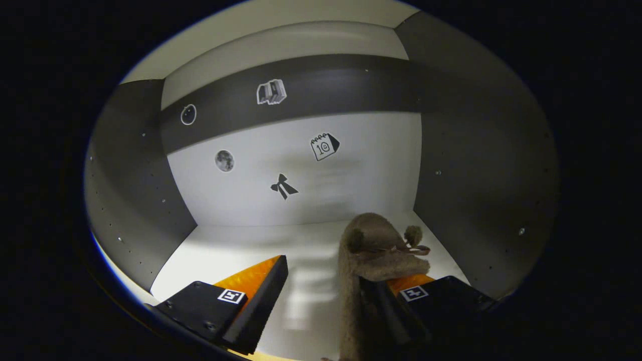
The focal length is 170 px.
### Find the depth of pixel (415,131). Measure in millimeters. Leave out the unit.
221

### What's the z-distance of pixel (241,254) from the camera in millimeters? Leave out the unit.
216

### farther from camera: pixel (250,227) or pixel (235,262)?
pixel (250,227)

### pixel (258,164) or pixel (275,108) nearer to camera
pixel (275,108)

